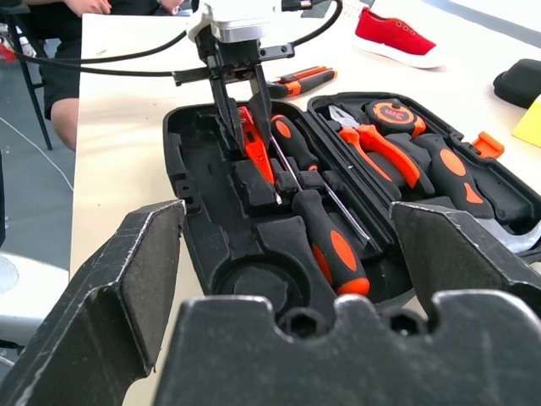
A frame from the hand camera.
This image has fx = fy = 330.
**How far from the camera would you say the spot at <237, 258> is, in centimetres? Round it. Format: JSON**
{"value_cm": 21}

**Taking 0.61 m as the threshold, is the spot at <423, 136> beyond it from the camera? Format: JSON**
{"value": false}

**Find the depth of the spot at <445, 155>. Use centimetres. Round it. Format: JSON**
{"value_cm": 31}

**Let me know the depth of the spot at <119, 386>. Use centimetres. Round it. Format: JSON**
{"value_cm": 6}

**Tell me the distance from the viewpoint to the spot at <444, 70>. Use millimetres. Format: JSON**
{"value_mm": 581}

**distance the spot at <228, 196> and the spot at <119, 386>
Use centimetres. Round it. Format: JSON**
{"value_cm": 21}

